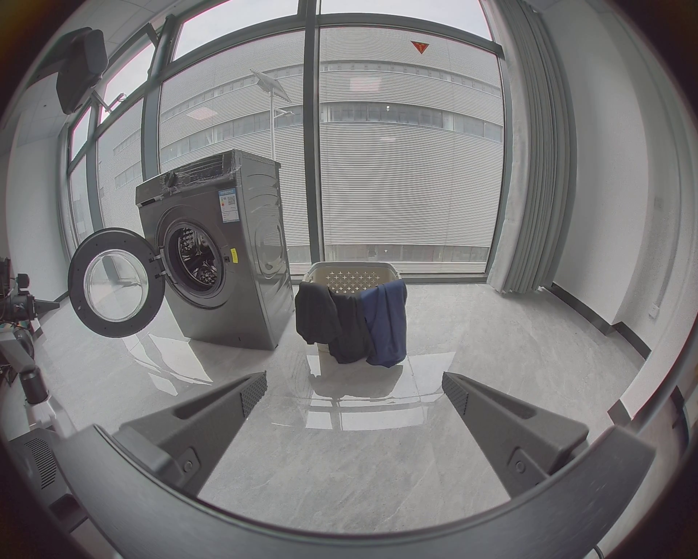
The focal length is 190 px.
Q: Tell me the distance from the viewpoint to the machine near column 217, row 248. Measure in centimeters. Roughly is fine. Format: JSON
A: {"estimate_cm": 61}
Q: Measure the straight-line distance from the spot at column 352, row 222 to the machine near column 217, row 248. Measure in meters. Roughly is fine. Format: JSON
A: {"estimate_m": 0.93}
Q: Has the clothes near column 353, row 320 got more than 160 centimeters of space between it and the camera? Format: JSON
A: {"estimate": false}
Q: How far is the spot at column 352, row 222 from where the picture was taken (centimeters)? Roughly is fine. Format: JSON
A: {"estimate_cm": 133}
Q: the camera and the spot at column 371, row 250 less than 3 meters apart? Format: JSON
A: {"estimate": true}
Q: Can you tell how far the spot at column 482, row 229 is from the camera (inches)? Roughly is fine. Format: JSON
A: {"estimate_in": 53}
